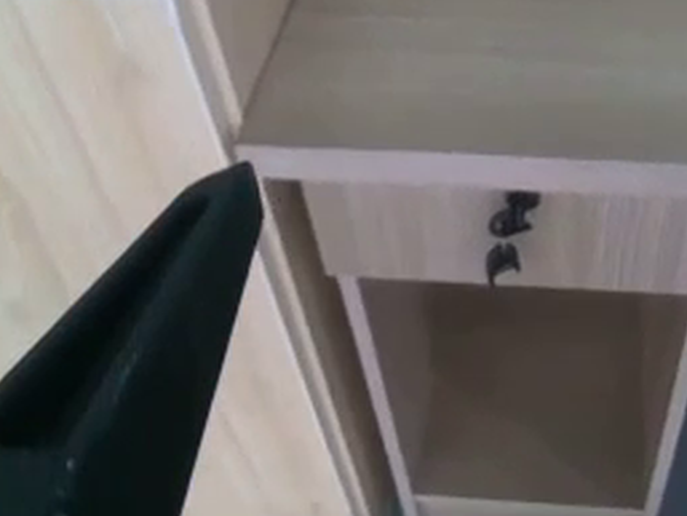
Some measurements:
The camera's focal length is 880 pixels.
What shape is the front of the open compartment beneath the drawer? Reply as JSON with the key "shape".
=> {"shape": "rectangular"}
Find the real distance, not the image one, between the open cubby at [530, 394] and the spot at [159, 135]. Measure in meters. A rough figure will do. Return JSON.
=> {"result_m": 0.56}
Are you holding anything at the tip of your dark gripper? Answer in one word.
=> No
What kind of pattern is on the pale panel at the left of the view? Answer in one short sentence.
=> It has a light wood-grain pattern.
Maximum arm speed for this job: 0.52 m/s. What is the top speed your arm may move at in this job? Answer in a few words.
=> 0.52 m/s
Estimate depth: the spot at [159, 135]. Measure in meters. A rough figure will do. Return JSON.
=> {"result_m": 0.52}
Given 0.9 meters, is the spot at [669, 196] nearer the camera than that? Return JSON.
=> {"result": true}
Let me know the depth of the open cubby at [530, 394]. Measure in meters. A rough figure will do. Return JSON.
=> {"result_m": 0.94}
